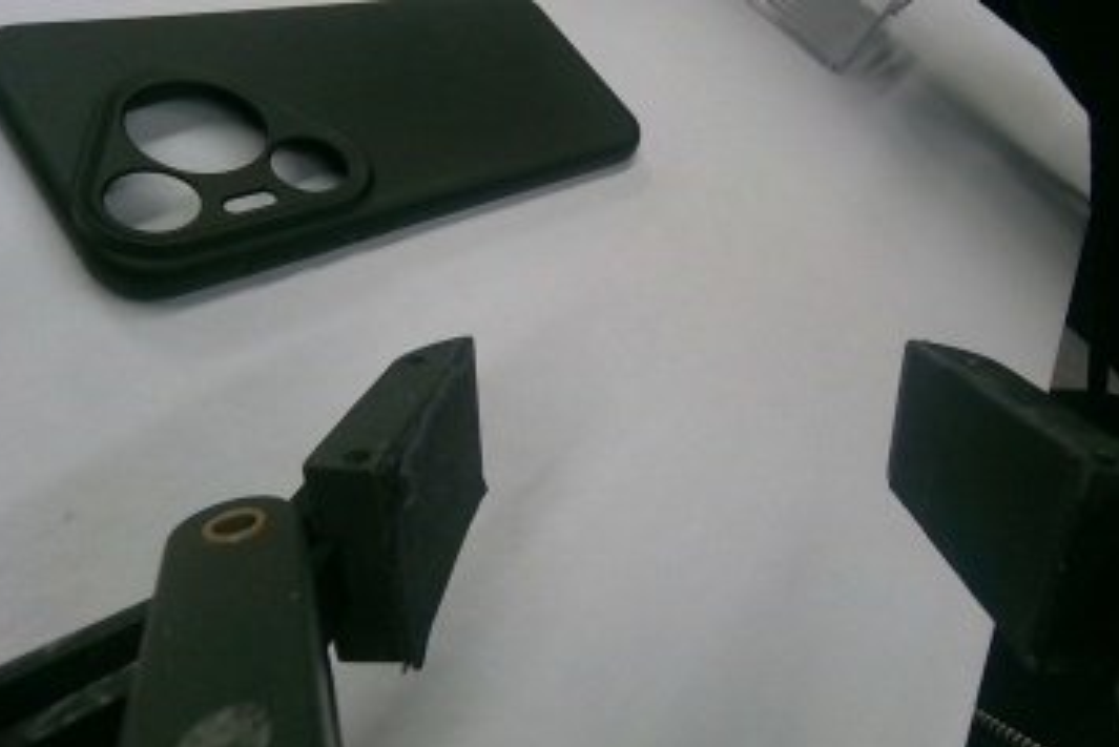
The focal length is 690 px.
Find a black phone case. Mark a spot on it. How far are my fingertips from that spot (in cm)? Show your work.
Where the fingertips would meet: pixel (679, 390), depth ≈ 11.2 cm
Black phone case: pixel (442, 89), depth ≈ 20.4 cm
Forward = object depth - fingertip depth = 20.4 - 11.2 = 9.2 cm
Right of the fingertips ≈ -6.2 cm
Down from the fingertips ≈ -8.8 cm
Distance = √(forward² + right² + down²) = √(9.2² + (-6.2)² + (-8.8)²) = 14.2 cm
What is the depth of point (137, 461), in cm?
13.2
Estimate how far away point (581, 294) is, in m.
0.199
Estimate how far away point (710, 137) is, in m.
0.266
